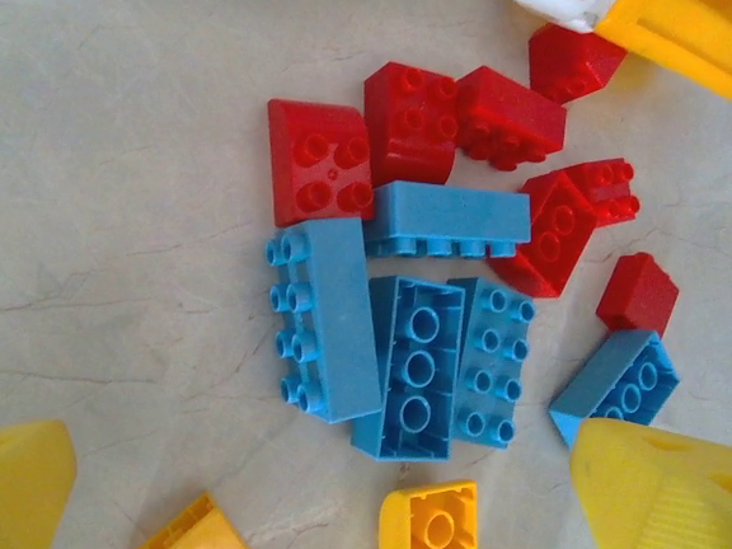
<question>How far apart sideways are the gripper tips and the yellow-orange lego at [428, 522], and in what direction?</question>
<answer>right 3.9 centimeters</answer>
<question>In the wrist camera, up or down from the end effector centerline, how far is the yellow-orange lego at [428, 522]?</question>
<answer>down 9.0 centimeters</answer>
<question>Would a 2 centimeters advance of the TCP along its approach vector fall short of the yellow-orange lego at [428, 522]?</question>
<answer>yes</answer>
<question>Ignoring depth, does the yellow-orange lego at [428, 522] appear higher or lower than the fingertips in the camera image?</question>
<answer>lower</answer>
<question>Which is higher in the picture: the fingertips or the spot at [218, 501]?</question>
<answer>the fingertips</answer>
